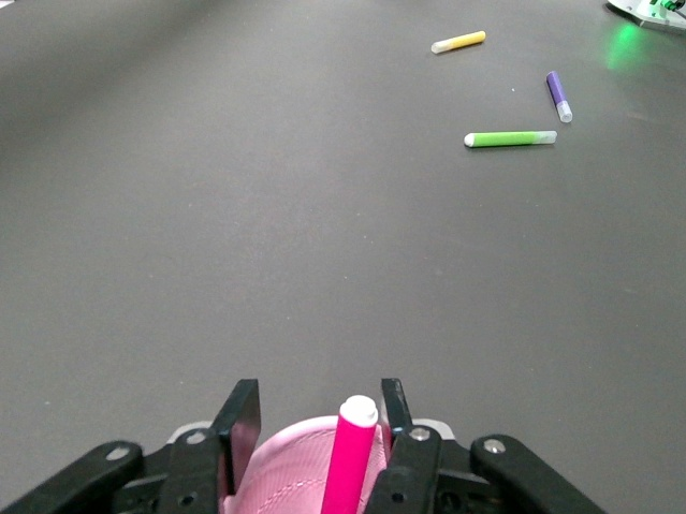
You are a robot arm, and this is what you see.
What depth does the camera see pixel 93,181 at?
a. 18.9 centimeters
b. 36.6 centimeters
b
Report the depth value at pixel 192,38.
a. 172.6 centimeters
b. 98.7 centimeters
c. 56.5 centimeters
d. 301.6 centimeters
c
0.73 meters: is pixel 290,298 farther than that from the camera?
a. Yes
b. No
b
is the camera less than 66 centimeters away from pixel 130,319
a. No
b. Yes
b
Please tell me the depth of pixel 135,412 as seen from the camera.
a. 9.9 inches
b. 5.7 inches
a
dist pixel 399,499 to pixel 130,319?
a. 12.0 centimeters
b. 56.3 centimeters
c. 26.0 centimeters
c
